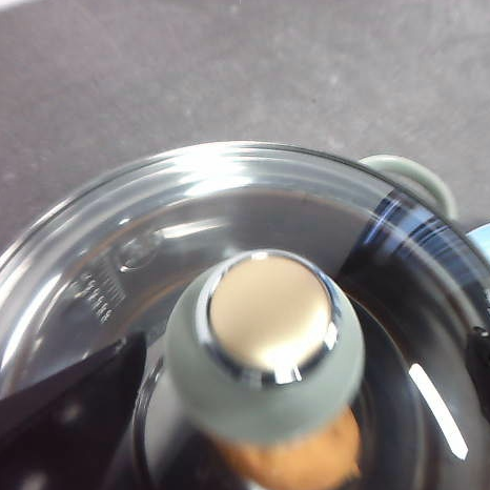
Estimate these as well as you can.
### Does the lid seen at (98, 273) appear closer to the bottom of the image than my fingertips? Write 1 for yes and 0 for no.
0.

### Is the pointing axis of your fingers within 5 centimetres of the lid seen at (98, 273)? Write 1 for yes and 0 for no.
0

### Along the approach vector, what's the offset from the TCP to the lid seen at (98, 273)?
89 millimetres.

